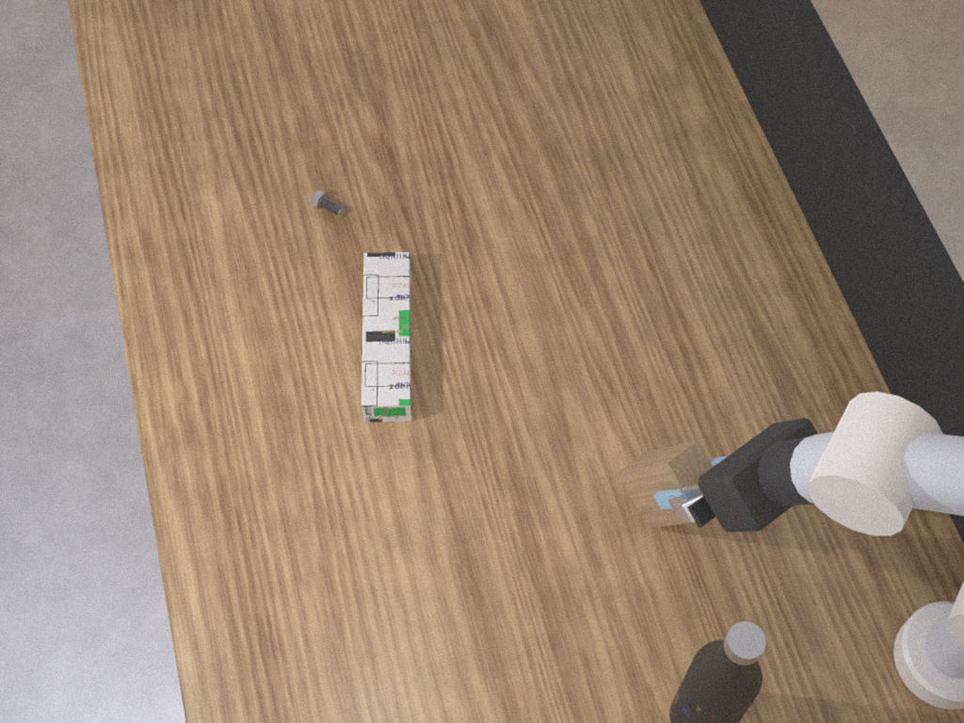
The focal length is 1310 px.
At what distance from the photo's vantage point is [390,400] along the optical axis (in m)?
1.343

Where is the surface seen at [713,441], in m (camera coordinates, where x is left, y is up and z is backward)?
(-0.240, -0.084, -1.364)

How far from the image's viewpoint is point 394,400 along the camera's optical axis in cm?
134.3

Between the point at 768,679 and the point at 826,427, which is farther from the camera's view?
the point at 826,427

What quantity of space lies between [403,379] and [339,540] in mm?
177

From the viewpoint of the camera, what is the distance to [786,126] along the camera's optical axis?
1.497m

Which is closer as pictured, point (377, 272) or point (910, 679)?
point (910, 679)

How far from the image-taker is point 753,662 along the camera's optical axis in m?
1.027

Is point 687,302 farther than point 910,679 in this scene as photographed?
Yes

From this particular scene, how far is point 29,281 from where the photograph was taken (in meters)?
2.172

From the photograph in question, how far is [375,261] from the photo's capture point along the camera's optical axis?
1.428 metres

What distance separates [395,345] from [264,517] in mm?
223

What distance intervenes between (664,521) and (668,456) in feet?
0.243

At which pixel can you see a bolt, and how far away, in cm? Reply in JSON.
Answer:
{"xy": [327, 203], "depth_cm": 149.4}

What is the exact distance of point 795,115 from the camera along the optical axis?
146.7 centimetres

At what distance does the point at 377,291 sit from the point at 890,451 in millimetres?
633

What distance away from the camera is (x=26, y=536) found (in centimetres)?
195.1

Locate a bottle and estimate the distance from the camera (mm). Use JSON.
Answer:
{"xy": [722, 679], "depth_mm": 1066}

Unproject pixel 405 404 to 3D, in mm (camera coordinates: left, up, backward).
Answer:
(78, -44, -1341)
